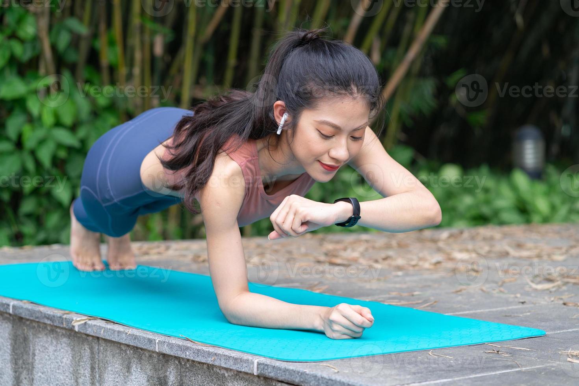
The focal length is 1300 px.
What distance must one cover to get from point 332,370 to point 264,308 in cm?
78

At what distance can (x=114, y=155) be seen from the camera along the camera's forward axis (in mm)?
4687

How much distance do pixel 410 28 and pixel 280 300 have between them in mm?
7213

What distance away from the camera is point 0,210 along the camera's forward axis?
27.7 ft

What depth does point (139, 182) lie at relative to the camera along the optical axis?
4.42 meters

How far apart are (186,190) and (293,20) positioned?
206 inches

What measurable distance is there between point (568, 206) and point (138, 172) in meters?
7.38

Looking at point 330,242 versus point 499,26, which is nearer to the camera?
point 330,242

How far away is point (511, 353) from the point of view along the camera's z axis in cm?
298

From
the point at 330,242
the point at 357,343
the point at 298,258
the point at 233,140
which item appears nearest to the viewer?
the point at 357,343

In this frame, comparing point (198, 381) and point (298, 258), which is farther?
point (298, 258)

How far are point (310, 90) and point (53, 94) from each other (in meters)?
5.02

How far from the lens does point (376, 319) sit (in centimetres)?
369

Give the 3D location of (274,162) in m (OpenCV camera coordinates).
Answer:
(-0.04, -0.09, 3.71)

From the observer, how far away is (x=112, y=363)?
359 cm

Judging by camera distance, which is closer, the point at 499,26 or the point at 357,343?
the point at 357,343

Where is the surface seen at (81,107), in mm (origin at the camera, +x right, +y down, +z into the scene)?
(-1291, -531, 8086)

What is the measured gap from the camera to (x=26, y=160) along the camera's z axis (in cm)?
790

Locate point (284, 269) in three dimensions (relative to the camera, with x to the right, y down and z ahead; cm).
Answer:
(-2, 35, 601)

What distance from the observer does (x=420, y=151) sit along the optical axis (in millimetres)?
15539

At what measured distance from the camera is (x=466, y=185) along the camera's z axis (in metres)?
12.3

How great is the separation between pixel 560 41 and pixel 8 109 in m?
7.59

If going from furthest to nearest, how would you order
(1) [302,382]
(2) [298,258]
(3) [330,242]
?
(3) [330,242] → (2) [298,258] → (1) [302,382]
